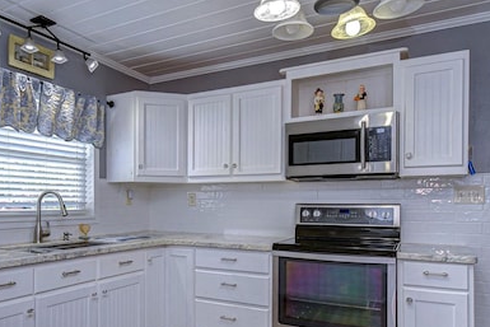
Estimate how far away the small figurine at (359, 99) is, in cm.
296.1
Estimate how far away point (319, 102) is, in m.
3.105
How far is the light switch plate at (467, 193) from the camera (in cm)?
273.8
